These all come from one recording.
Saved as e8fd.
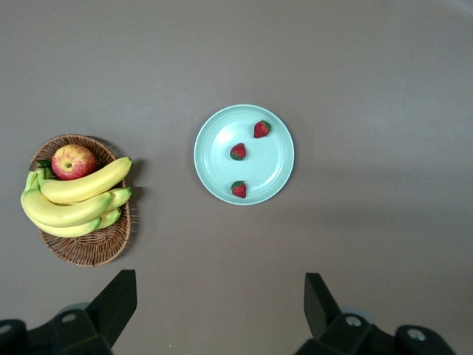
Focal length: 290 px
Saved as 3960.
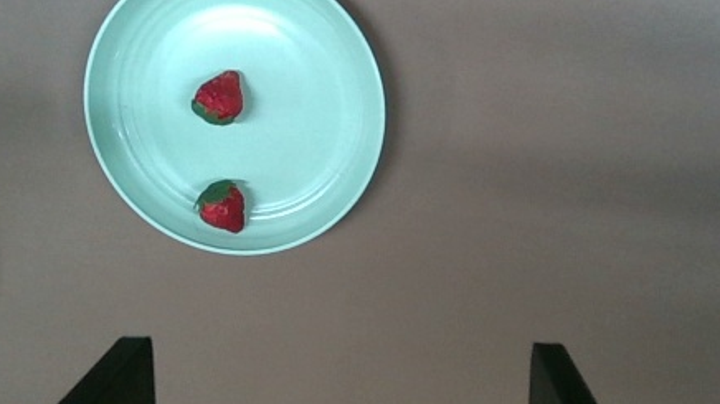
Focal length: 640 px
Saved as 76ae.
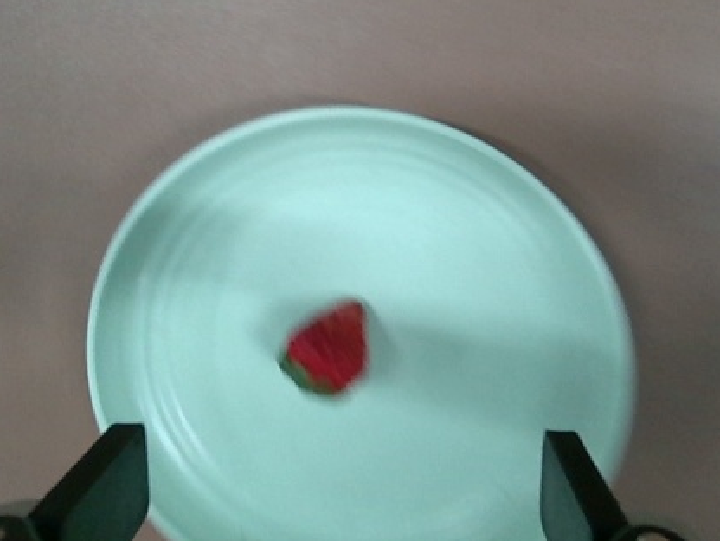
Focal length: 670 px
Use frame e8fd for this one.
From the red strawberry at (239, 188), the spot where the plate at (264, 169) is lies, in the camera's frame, 5.3 cm right, 3.7 cm up and 1.6 cm forward.
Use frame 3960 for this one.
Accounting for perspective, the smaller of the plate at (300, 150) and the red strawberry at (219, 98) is the red strawberry.
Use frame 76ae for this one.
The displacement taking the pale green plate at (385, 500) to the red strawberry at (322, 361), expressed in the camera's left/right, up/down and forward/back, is 2.2 cm left, 6.5 cm up and 3.7 cm back.
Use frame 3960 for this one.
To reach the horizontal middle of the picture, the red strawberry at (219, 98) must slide right.
